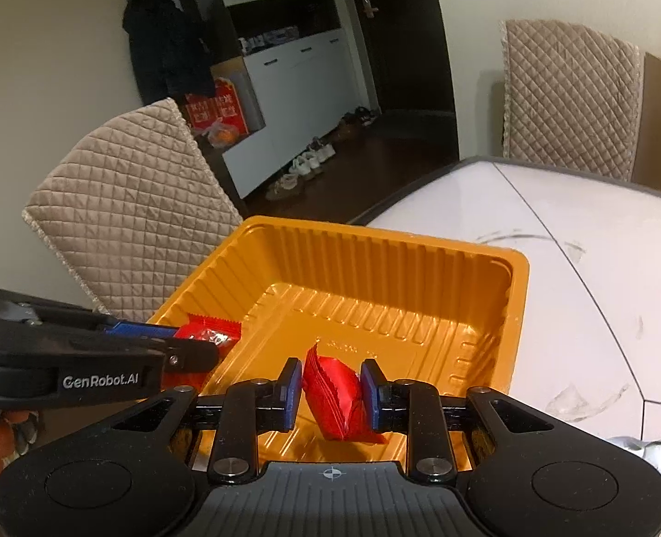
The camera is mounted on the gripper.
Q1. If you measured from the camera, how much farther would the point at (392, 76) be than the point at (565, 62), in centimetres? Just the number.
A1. 199.1

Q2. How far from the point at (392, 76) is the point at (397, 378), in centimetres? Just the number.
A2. 303.7

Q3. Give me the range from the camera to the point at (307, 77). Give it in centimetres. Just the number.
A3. 224.8

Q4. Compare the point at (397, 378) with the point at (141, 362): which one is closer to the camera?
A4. point at (141, 362)

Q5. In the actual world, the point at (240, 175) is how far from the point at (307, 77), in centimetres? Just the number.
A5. 94.4

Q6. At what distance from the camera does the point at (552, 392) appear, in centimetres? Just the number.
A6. 20.6

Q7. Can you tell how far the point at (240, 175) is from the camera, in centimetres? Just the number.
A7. 200.5

